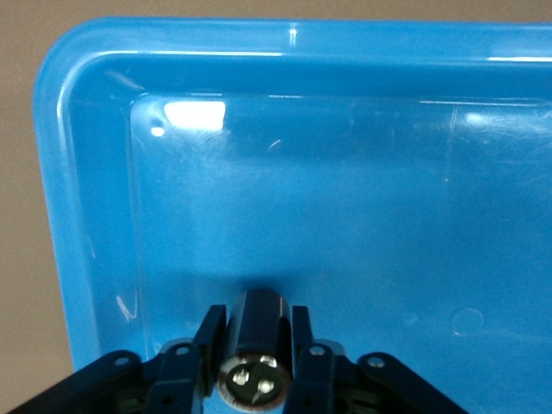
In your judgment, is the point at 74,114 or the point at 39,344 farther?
the point at 39,344

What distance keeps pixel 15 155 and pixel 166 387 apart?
0.144 meters

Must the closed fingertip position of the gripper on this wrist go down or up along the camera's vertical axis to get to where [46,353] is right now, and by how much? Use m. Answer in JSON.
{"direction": "down", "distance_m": 0.021}

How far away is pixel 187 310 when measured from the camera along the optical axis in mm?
178

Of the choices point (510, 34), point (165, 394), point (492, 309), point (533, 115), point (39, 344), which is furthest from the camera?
point (39, 344)

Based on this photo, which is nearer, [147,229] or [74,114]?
[74,114]

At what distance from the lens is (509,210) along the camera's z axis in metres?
0.157

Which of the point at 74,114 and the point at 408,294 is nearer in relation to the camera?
the point at 74,114

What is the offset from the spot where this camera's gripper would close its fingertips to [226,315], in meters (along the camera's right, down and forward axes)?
(-0.016, -0.010, 0.002)

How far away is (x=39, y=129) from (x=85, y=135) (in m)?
0.016

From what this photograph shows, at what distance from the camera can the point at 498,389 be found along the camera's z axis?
0.598 feet

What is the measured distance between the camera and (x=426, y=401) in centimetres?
9.1

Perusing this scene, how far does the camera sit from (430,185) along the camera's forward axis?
0.511 feet

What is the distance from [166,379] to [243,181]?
9.1cm

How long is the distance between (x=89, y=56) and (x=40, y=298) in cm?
13.7

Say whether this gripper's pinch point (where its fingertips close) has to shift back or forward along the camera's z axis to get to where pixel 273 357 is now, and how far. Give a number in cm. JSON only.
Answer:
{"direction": "back", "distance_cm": 4.8}

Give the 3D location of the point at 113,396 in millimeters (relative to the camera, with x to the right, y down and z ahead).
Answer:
(-50, 57, 101)

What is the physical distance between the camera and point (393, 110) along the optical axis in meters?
0.148

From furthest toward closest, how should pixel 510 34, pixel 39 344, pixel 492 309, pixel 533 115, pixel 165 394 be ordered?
pixel 39 344 → pixel 492 309 → pixel 533 115 → pixel 510 34 → pixel 165 394

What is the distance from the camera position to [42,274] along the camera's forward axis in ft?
0.589

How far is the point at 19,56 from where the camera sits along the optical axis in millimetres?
151

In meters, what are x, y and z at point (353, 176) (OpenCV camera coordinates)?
(0.035, -0.016, 0.156)

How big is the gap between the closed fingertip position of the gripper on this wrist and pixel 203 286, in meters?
0.038

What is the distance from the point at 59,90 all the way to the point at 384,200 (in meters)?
0.142

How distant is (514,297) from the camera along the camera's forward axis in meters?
0.168

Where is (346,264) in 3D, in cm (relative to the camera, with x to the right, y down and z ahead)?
(3.4, 2.7, 16.8)

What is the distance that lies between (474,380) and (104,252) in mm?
204
